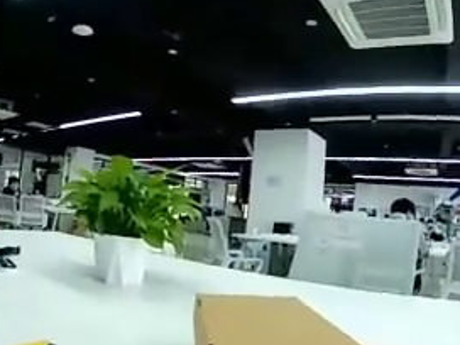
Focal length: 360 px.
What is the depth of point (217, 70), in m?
3.900
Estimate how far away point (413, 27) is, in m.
2.145
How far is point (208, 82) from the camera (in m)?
4.206
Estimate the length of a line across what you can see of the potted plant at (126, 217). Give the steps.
True size ≈ 27.3 cm
Edge pixels: (85, 173), (156, 248)
Size in the image = √((156 - 85)² + (248 - 173)²) = 103 px
